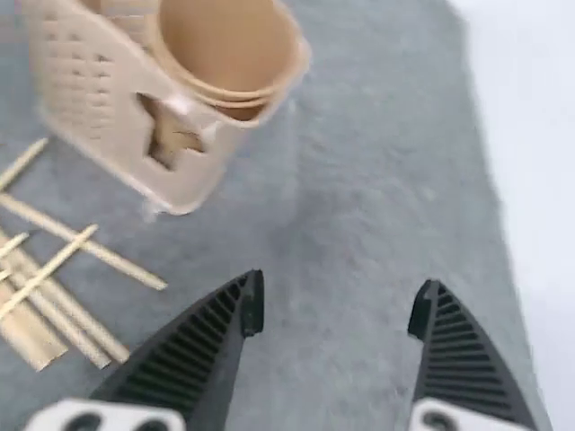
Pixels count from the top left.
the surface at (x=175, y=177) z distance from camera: 0.280 m
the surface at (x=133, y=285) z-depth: 0.305 m
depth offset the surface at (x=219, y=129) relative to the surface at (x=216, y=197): -0.150 m
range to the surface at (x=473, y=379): 0.085 m
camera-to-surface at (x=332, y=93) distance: 0.449 m
